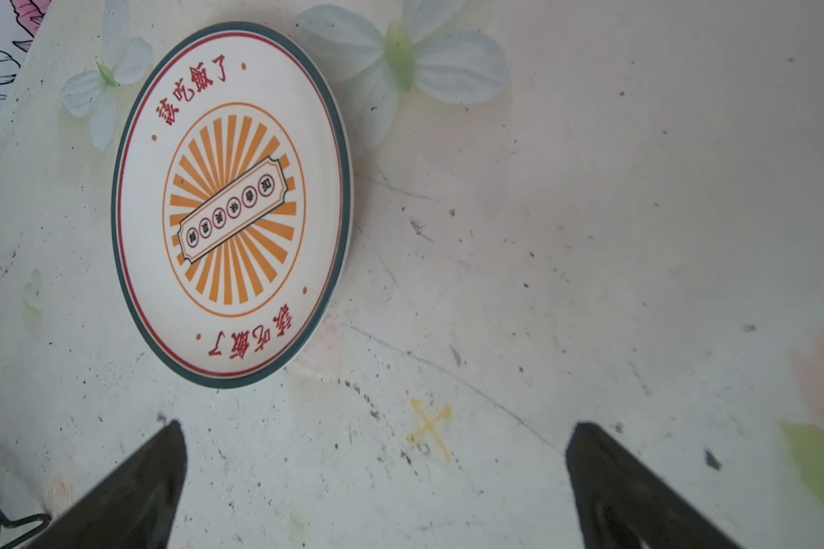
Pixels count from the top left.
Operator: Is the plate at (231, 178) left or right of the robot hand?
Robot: Left
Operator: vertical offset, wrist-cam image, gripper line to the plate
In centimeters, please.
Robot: 0.9 cm up
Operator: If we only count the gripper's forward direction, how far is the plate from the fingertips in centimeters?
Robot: 14.5 cm
